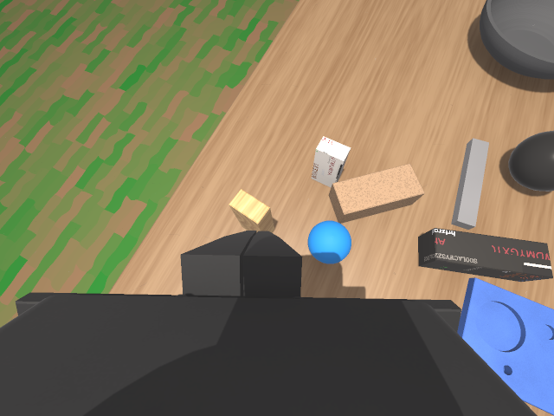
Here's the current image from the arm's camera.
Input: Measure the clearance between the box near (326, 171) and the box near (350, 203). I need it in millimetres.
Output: roughly 5 millimetres
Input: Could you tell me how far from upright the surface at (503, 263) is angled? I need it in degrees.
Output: roughly 90°
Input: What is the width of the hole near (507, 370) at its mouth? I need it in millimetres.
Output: roughly 7 millimetres
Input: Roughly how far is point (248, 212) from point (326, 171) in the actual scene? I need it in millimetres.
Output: roughly 95 millimetres
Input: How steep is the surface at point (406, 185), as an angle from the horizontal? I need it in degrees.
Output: roughly 0°
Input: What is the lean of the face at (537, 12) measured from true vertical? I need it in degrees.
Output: roughly 53°
